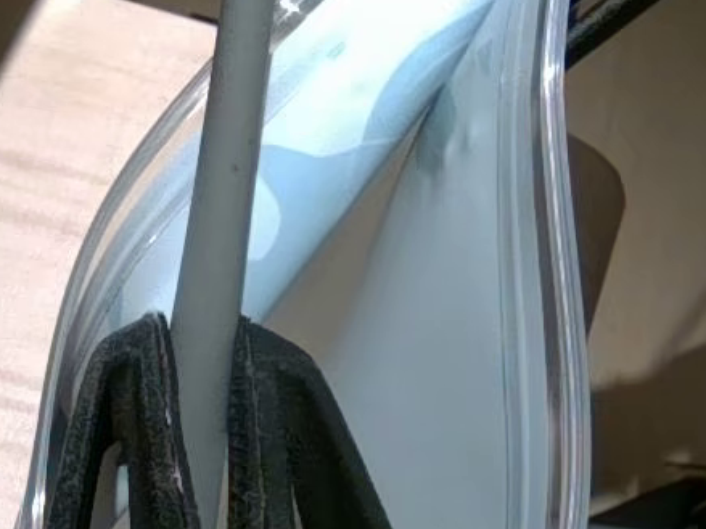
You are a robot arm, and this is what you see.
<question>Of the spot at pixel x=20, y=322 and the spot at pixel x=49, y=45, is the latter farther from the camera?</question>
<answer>yes</answer>
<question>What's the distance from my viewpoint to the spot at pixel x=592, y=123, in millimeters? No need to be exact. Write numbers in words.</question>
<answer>one thousand three hundred twenty-nine millimetres</answer>
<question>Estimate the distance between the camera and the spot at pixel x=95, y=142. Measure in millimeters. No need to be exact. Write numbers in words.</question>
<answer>three hundred thirty-six millimetres</answer>
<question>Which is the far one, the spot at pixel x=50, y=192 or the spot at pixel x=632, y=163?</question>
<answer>the spot at pixel x=632, y=163</answer>
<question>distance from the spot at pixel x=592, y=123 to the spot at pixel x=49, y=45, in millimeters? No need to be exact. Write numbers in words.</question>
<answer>one thousand forty-seven millimetres</answer>
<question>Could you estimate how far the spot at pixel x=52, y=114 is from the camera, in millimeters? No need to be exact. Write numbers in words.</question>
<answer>three hundred thirty-nine millimetres</answer>
